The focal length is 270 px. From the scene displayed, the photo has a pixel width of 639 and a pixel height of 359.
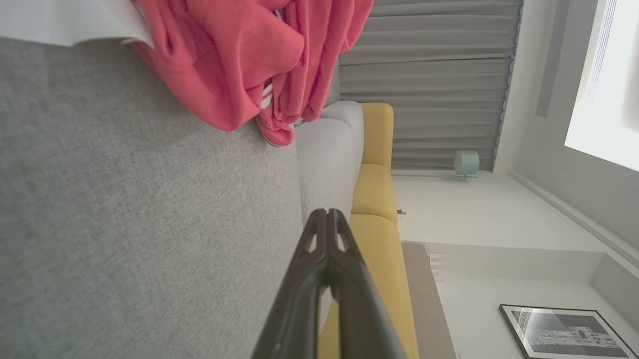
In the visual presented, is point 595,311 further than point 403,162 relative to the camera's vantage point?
No

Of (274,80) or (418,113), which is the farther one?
(418,113)

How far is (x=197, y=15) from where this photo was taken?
0.107m

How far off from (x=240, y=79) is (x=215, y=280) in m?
0.131

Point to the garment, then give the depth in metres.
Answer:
(237,52), 0.117 metres

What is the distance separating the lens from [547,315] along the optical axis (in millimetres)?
1558

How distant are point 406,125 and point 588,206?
2.049 m

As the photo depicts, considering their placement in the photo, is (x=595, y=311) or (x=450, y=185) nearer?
(x=595, y=311)

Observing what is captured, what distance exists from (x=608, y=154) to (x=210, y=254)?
3034 mm

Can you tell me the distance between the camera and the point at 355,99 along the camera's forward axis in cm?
356.3

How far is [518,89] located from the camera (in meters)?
3.169

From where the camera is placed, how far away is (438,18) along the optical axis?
123.14 inches

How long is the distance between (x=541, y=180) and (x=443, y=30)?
205.5cm

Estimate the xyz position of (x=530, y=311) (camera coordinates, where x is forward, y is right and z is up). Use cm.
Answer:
(159.3, 134.1, -84.0)

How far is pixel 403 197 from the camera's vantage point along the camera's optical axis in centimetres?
282.1

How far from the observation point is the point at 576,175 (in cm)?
239.9

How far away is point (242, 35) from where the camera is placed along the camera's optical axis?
116mm

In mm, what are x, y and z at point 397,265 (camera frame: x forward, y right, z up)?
(1288, 382, -422)
